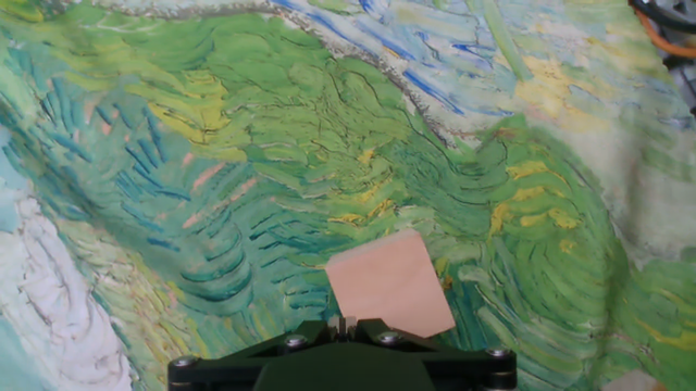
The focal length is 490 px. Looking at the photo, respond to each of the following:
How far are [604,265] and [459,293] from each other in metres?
0.101

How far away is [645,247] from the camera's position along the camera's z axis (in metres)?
0.345

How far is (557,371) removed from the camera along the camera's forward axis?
34.2 cm

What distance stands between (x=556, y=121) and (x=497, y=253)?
102mm

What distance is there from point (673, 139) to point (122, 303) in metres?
0.405

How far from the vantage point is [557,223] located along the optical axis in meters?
0.346

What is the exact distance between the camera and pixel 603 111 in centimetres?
34.7

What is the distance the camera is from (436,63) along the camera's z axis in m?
0.348

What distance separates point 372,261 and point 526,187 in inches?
5.18

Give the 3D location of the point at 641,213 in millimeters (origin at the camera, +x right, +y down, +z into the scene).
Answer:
(202, 16, 345)

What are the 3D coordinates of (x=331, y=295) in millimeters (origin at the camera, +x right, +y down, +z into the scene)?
(-15, 74, 347)

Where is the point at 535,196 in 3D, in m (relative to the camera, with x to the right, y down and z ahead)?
(0.129, 0.003, 0.346)

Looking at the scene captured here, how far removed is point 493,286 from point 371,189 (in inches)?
4.30

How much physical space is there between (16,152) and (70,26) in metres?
0.097

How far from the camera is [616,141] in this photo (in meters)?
0.346

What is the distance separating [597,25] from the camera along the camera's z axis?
0.348 meters

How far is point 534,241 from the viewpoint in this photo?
346mm

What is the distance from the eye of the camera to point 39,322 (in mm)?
349
